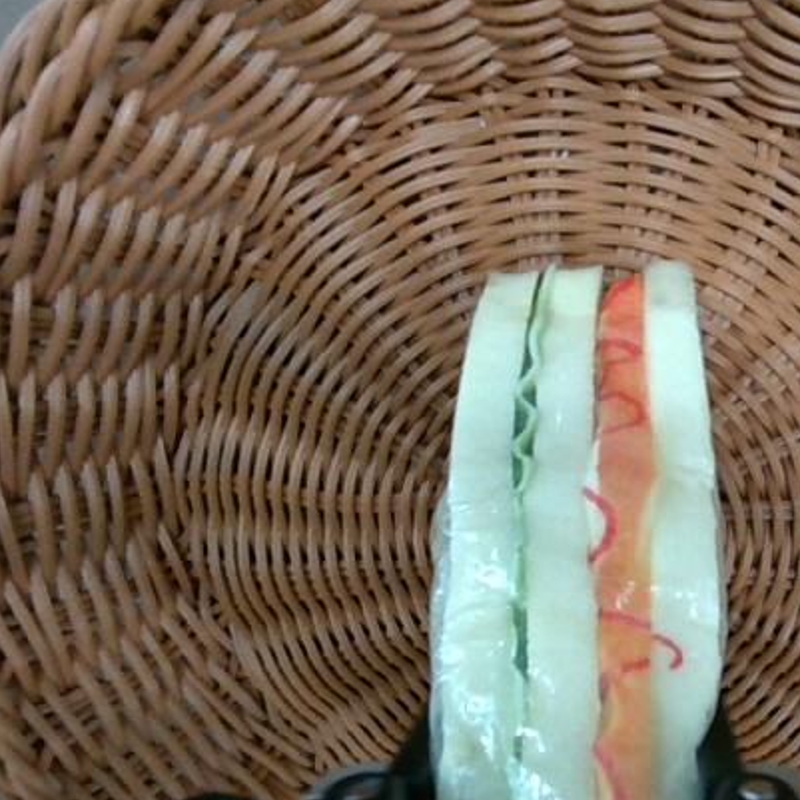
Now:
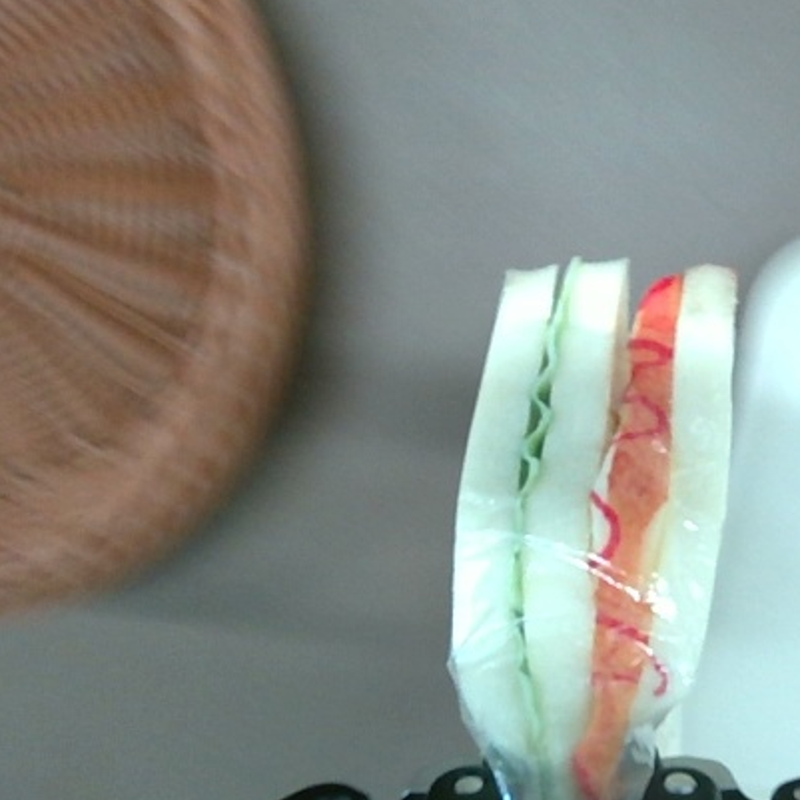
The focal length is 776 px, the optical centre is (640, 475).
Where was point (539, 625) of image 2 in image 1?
moved
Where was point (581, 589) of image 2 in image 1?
moved
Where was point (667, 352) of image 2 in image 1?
moved
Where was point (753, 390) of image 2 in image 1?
out of view
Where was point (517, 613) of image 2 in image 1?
moved
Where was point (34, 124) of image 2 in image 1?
out of view
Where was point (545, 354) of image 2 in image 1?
moved
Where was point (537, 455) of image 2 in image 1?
moved
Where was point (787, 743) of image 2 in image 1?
out of view
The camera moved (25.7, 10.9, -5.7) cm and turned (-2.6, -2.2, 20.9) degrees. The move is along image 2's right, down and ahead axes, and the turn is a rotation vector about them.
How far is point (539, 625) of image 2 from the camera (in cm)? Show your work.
Match in image 1: it moved, so can't triangulate
Depth ≈ 12.0 cm
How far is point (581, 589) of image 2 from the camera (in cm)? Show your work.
Match in image 1: it moved, so can't triangulate
Depth ≈ 12.1 cm
